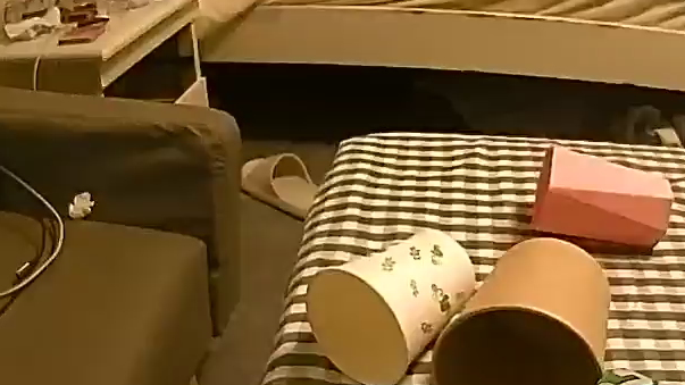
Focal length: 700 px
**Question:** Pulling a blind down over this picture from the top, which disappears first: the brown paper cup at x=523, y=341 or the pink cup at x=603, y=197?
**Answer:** the pink cup

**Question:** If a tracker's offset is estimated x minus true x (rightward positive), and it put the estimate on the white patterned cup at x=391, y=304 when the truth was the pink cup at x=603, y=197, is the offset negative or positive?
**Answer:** negative

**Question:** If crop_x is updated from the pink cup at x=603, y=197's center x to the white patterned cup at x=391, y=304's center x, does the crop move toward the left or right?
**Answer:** left

